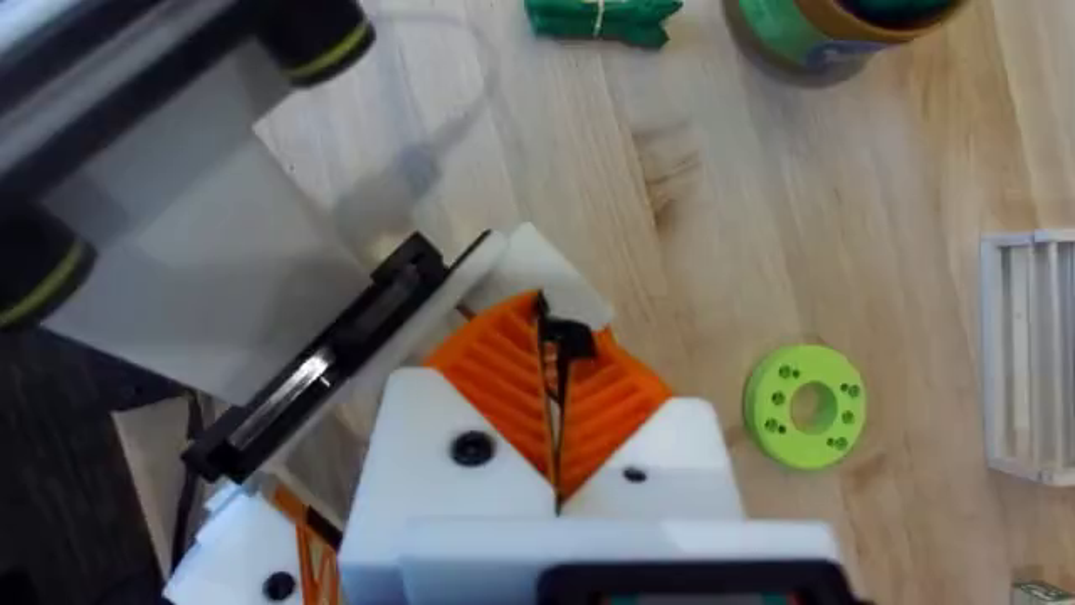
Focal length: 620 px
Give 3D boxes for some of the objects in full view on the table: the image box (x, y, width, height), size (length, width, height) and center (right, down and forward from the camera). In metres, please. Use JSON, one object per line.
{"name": "lime green plastic ring", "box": [744, 345, 123, 126], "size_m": [0.091, 0.085, 0.021], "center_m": [0.187, 0.073, 0.440]}

